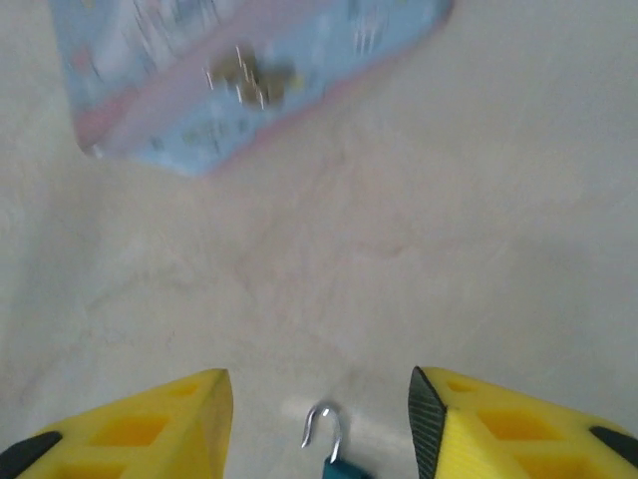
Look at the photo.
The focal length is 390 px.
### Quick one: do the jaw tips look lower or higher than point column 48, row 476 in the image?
Higher

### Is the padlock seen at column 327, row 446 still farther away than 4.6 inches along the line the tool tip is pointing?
No

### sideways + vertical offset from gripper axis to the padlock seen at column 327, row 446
0.2 inches to the right; 4.1 inches down

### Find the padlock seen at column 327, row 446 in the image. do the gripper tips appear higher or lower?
Higher

